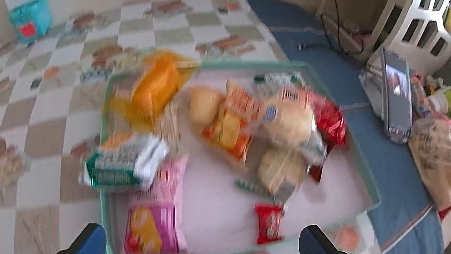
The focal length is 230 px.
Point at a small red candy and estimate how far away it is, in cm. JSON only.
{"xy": [268, 221], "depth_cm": 20.8}
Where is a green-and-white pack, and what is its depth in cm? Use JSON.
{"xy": [125, 165], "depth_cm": 17.6}
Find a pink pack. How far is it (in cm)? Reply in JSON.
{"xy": [155, 212], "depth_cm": 18.1}
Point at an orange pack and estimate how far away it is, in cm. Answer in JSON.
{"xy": [155, 87], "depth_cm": 22.3}
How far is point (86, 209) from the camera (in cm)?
21.8
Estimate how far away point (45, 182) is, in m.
0.227
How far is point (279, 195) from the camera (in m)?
0.217
